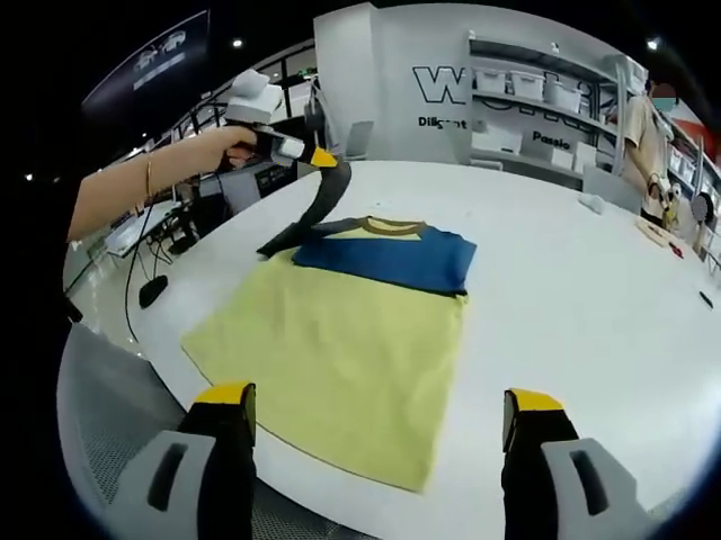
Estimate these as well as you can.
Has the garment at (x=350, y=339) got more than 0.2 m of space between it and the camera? yes
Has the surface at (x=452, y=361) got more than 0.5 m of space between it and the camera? no
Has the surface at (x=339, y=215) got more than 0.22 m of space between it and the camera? yes
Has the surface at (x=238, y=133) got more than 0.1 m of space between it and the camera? yes
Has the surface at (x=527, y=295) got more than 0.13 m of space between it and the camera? yes
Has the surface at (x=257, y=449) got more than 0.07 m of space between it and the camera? yes
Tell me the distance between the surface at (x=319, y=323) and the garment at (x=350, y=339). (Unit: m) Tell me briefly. The distance is about 0.049 m.
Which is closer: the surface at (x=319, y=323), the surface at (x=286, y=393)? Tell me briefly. That would be the surface at (x=286, y=393).
